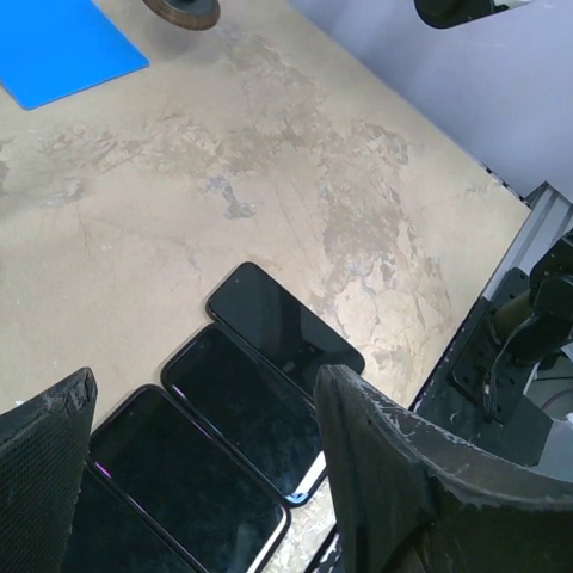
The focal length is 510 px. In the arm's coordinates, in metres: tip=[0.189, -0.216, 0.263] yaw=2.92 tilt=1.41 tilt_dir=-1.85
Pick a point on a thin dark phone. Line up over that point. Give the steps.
Thin dark phone: at (114, 543)
Going straight down, the gripper lands at: (121, 514)
Error right in the picture ~ -0.003 m
Error up in the picture ~ -0.017 m
Picture right, in the arm's axes = (cos(yaw), sin(yaw)) = (cos(2.92), sin(2.92)) = (-0.976, 0.220)
Picture up, in the arm's axes = (-sin(yaw), cos(yaw)) = (-0.220, -0.976)
Move = error right * picture right + error up * picture up = -0.003 * (-0.976, 0.220) + (-0.017) * (-0.220, -0.976) = (0.007, 0.016) m
Goal = tip + move = (0.189, -0.216) + (0.007, 0.016) = (0.196, -0.200) m
Length of the move = sqrt(0.007**2 + 0.016**2) = 0.017 m
Lined up before the move (within 0.02 m)? 0.017 < 0.02, so yes
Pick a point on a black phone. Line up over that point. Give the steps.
Black phone: at (251, 303)
Going straight down, the gripper lands at: (121, 514)
Error right in the picture ~ 0.091 m
Error up in the picture ~ 0.179 m
Picture right, in the arm's axes = (cos(yaw), sin(yaw)) = (cos(2.92), sin(2.92)) = (-0.976, 0.220)
Picture up, in the arm's axes = (-sin(yaw), cos(yaw)) = (-0.220, -0.976)
Move = error right * picture right + error up * picture up = 0.091 * (-0.976, 0.220) + 0.179 * (-0.220, -0.976) = (-0.128, -0.155) m
Goal = tip + move = (0.189, -0.216) + (-0.128, -0.155) = (0.061, -0.371) m
Length of the move = sqrt((-0.128)**2 + (-0.155)**2) = 0.201 m
Lined up before the move (within 0.02 m)? 0.201 >= 0.02, so no
